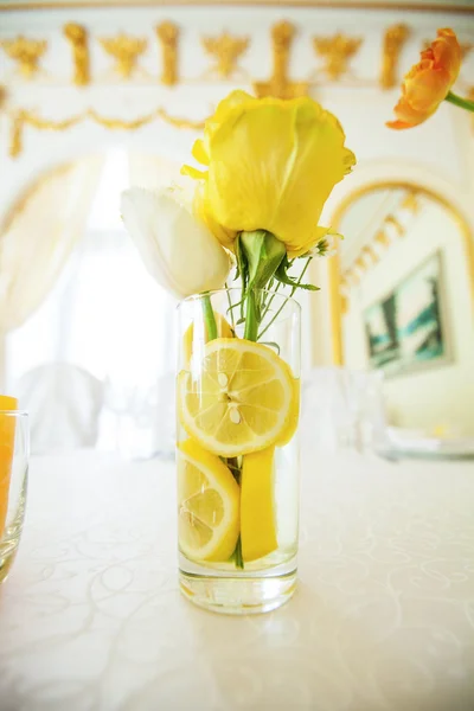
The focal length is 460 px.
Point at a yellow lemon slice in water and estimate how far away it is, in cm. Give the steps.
Position in the image: (206, 505)
Edge pixels: (196, 442), (213, 561)
Apparent size = √((213 − 196)² + (561 − 442)²) = 120 px
Real size ≈ 5.8 cm
Distance = focal length × real size ÷ apparent size = 460 × 5.8 ÷ 120 = 22.2 cm
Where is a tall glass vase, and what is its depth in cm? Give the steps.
Position in the image: (238, 450)
Edge pixels: (238, 289), (238, 612)
Apparent size = 612 − 289 = 323 px
Real size ≈ 15.9 cm
Distance = focal length × real size ÷ apparent size = 460 × 15.9 ÷ 323 = 22.6 cm
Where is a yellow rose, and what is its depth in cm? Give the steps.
Position in the image: (269, 168)
Edge pixels: (207, 224), (331, 114)
Apparent size = √((331 − 207)² + (224 − 114)²) = 166 px
Real size ≈ 7.7 cm
Distance = focal length × real size ÷ apparent size = 460 × 7.7 ÷ 166 = 21.3 cm
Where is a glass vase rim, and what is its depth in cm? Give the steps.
Position in the image: (239, 290)
Edge pixels: (181, 299), (300, 303)
Apparent size = √((300 − 181)² + (303 − 299)²) = 119 px
Real size ≈ 6.3 cm
Distance = focal length × real size ÷ apparent size = 460 × 6.3 ÷ 119 = 24.4 cm
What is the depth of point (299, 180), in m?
0.215
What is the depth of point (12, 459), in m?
0.239
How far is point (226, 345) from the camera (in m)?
0.229
